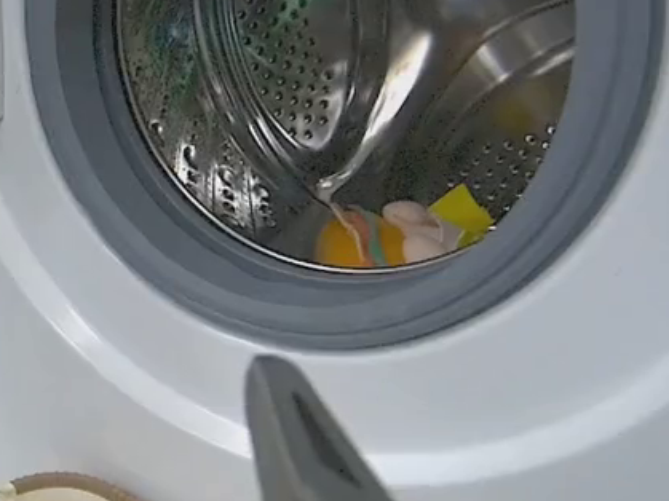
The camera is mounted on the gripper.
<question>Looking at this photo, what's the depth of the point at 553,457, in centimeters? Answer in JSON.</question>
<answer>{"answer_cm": 43.1}</answer>
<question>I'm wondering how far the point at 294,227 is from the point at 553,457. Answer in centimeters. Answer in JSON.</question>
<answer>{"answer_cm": 41.5}</answer>
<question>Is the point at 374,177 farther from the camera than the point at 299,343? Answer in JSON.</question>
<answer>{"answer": true}</answer>
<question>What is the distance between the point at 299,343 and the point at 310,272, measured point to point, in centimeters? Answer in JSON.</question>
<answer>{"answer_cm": 6.5}</answer>
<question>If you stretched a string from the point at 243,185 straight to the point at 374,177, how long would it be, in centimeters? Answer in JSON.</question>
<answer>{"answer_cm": 13.2}</answer>
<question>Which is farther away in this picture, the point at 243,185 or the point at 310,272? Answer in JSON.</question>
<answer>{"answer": "point at 243,185"}</answer>
